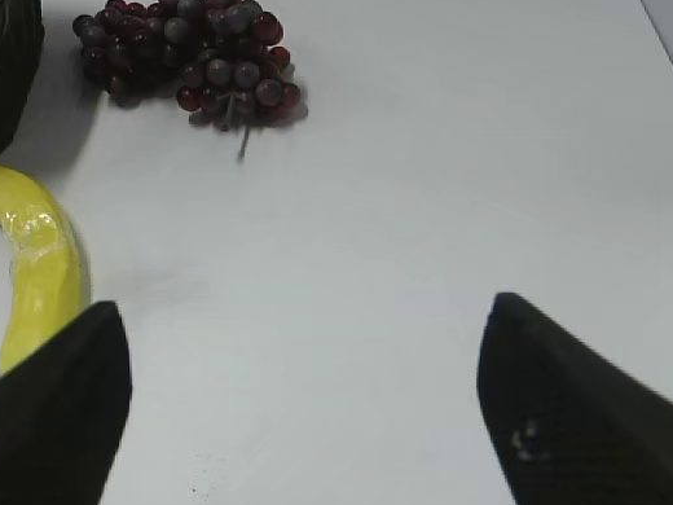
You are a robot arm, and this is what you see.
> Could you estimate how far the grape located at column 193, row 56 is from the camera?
44.2 cm
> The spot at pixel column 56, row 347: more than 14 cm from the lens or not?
no
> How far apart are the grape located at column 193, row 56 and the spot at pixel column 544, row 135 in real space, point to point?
25.1 cm
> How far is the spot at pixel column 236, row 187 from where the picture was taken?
41.2 cm
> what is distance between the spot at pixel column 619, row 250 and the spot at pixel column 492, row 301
8.7 cm
